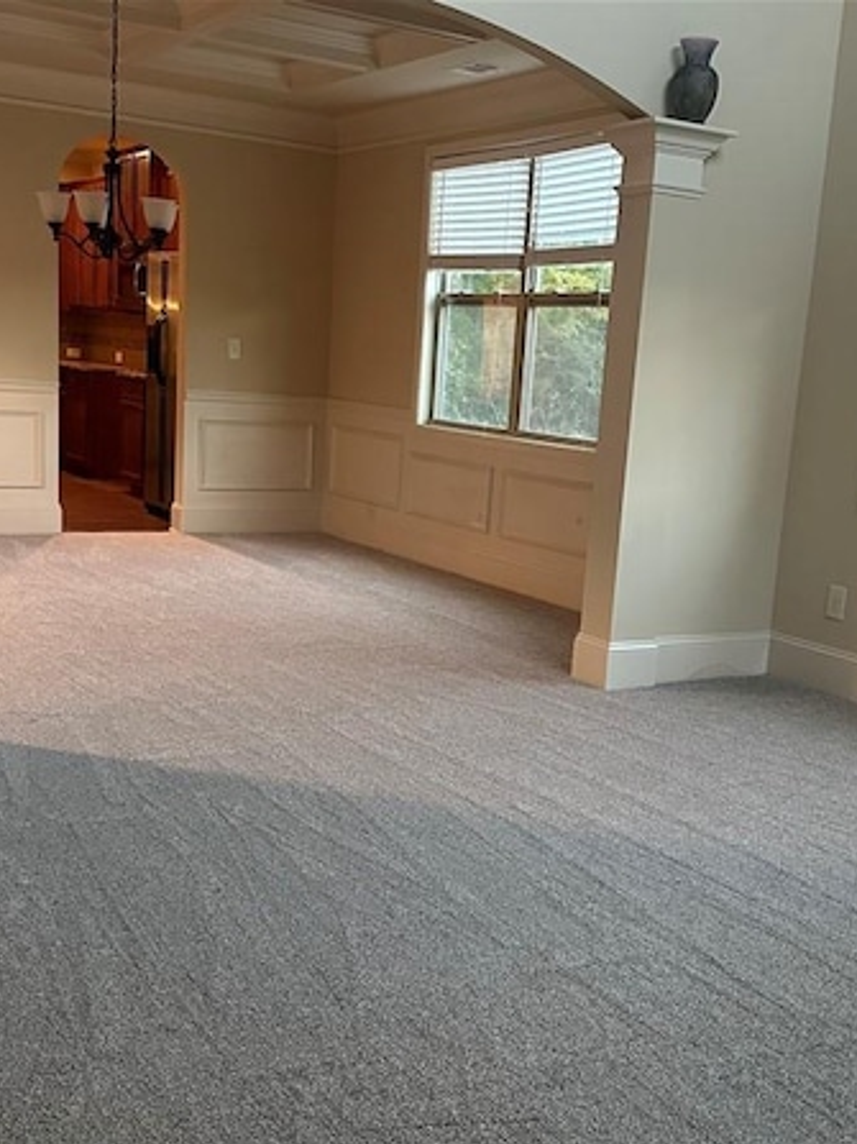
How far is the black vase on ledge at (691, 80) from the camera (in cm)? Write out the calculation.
Edges: (701, 36), (686, 122)
True size ≈ 31.3 cm
Size in pixels = sqrt((701 - 686)^2 + (122 - 36)^2) = 87 px
Focal length ≈ 1310 px
Depth = focal length * true size / size in pixels = 1310 * 31.3 / 87 = 471.3 cm
